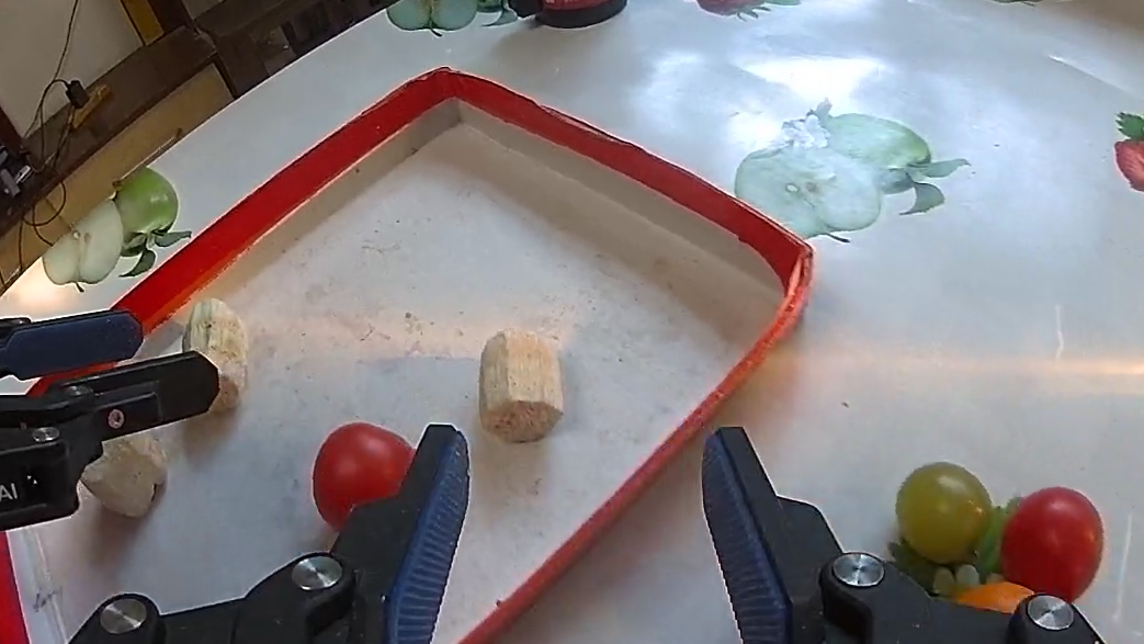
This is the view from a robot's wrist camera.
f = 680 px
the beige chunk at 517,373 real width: 2.4 cm
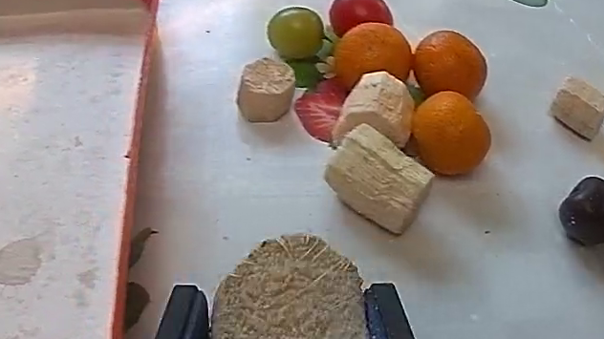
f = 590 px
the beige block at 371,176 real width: 3.8 cm
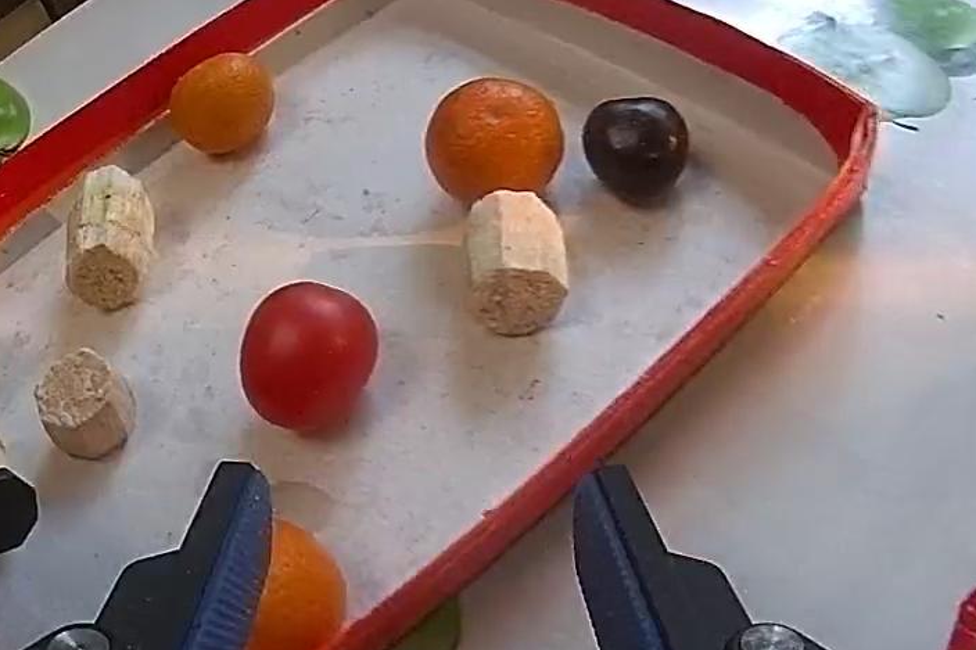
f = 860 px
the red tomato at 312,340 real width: 3.0 cm
